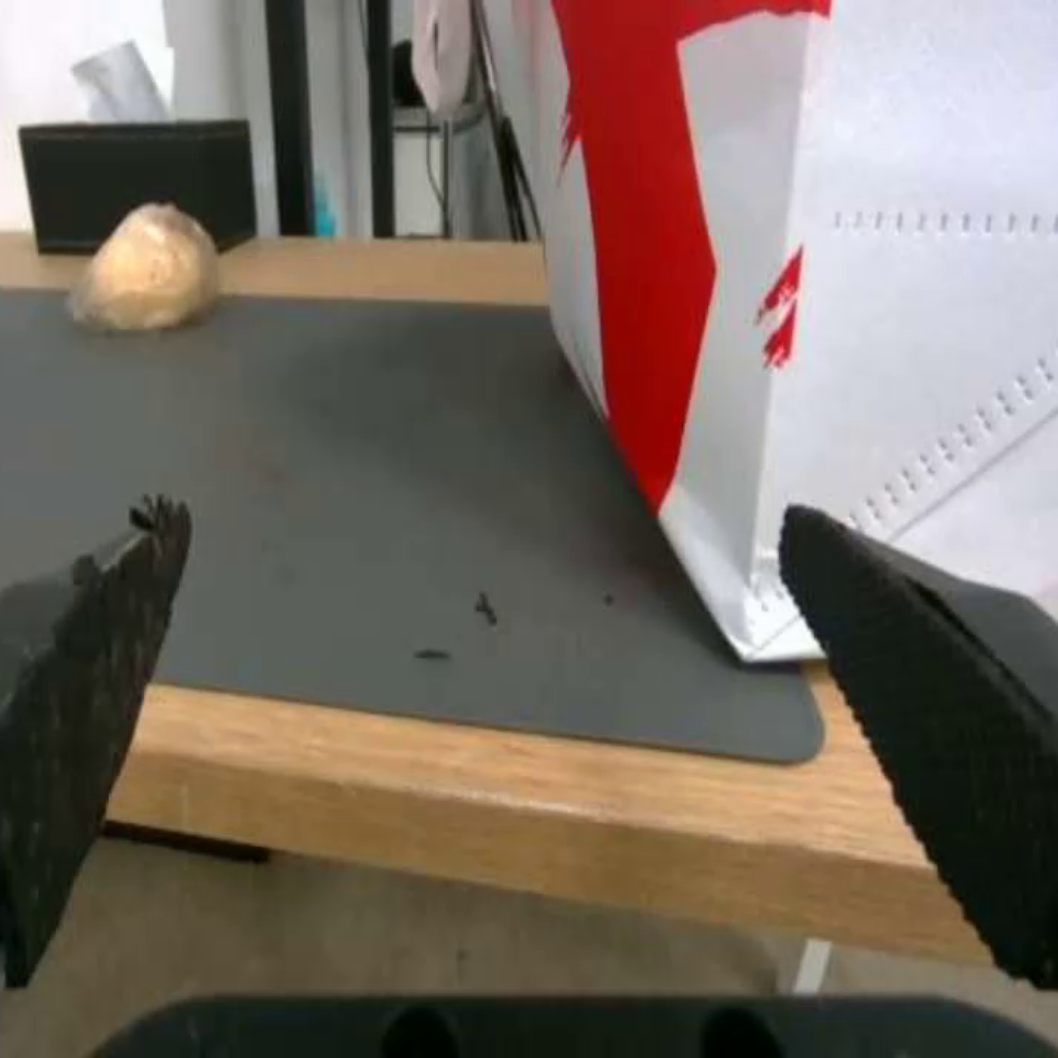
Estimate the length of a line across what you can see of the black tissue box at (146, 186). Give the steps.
Physical size ≈ 22.6 cm
Endpoints: (28, 189), (251, 185)
Size in the image = √((251 - 28)² + (189 - 185)²) = 223 px
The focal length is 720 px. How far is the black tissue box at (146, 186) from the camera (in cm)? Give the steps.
Distance from the camera = focal length · physical size / size in the image = 720 · 22.6 / 223 = 73.0 cm
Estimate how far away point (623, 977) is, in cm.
105.7
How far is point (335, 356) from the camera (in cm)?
48.7
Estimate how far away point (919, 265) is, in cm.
18.4
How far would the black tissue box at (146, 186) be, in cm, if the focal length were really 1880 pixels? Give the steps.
Distance from the camera = focal length · physical size / size in the image = 1880 · 22.6 / 223 = 190.5 cm
